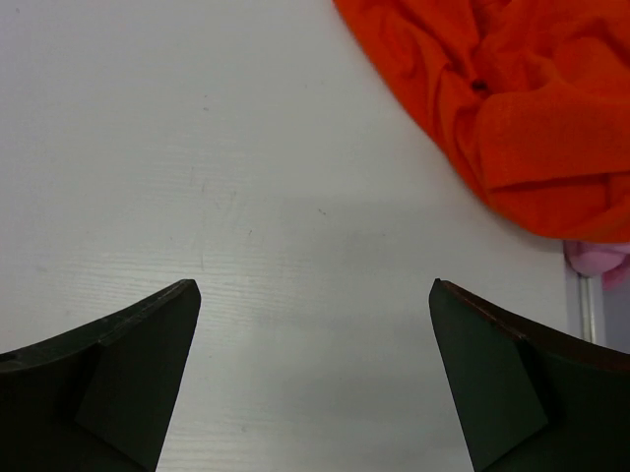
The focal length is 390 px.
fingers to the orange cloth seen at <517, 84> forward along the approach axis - 17 cm
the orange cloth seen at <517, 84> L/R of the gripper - Right
